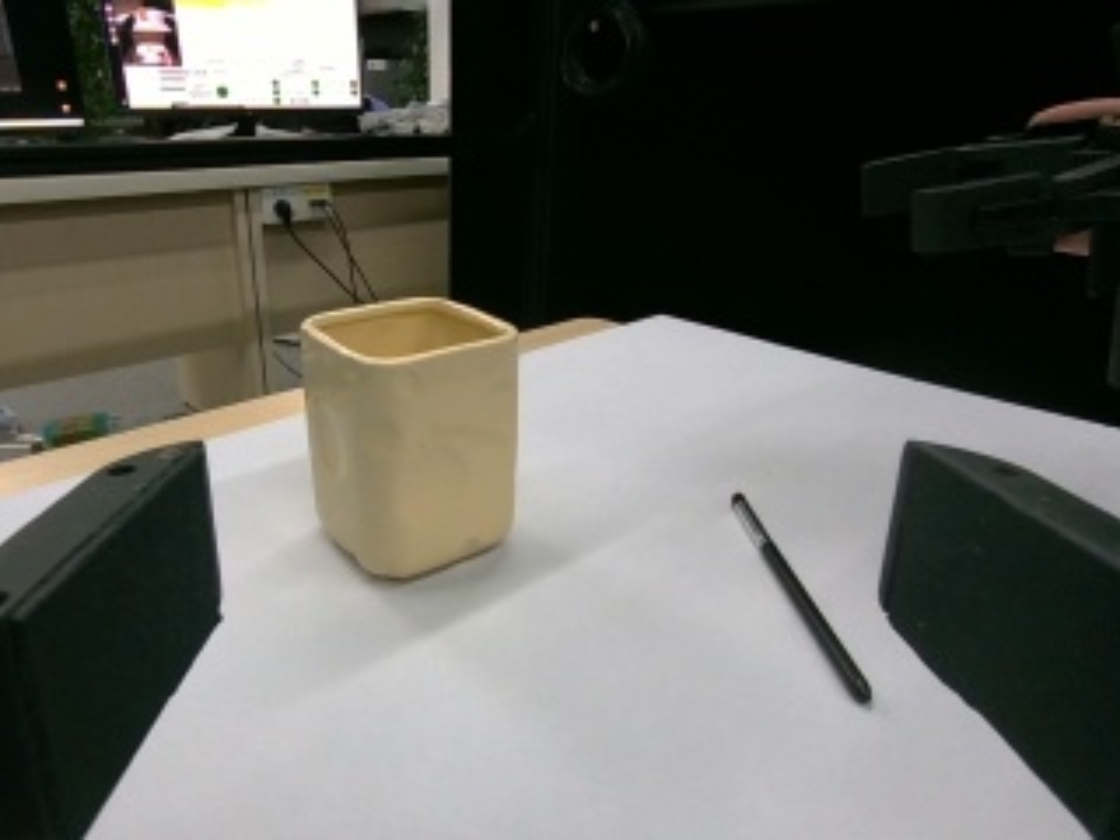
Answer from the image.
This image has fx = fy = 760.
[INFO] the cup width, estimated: 95 millimetres
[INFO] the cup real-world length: 137 millimetres
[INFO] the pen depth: 333 millimetres
